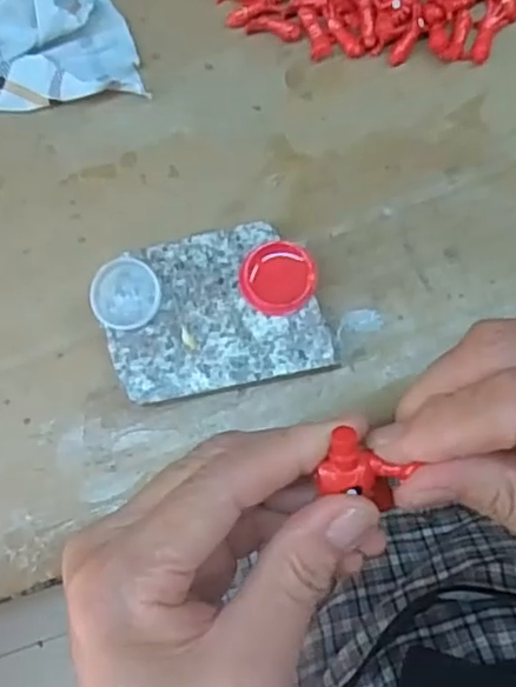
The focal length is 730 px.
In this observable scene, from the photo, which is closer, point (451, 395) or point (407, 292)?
point (451, 395)

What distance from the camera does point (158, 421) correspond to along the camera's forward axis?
11.55 inches

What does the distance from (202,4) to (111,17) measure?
4.0cm

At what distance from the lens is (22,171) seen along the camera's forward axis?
314 mm

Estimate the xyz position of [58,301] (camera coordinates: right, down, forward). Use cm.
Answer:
(-8.3, -1.7, 30.2)

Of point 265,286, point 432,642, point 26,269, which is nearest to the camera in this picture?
point 265,286

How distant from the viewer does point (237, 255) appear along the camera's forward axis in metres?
0.281

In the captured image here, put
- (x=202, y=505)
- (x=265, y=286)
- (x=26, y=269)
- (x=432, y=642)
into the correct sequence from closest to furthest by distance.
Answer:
(x=202, y=505) → (x=265, y=286) → (x=26, y=269) → (x=432, y=642)

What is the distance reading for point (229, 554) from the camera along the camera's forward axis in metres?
0.224

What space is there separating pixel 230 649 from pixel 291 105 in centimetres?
21.5

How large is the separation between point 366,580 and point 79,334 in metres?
0.198

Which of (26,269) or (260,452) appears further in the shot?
(26,269)

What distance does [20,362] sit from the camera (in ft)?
0.988

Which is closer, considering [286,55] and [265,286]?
[265,286]

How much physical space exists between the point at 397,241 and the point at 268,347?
0.228 feet

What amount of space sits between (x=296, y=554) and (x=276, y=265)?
116mm

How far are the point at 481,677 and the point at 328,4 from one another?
0.291 m

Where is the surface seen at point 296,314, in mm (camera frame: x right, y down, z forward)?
(14, -11, 276)

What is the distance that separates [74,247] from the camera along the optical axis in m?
0.305

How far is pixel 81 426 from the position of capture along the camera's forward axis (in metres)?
0.296

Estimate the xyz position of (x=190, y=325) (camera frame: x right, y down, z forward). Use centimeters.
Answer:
(-2.6, -0.7, 27.9)

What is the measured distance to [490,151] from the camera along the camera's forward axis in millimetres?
297

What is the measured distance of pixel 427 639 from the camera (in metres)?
0.343
